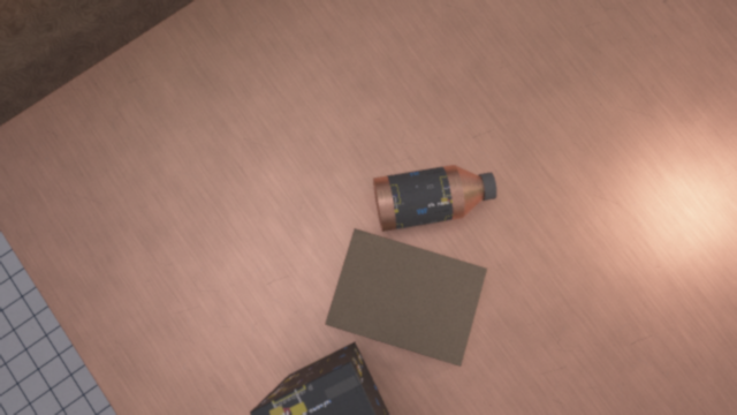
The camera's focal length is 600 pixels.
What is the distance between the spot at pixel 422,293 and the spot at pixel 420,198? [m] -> 0.103
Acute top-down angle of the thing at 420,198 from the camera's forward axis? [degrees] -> 77
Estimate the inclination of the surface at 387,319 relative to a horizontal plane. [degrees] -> 0
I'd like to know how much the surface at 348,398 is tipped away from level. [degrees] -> 0
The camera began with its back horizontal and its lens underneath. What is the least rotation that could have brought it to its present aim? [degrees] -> 9
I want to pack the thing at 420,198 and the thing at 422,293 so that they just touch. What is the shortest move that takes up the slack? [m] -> 0.005
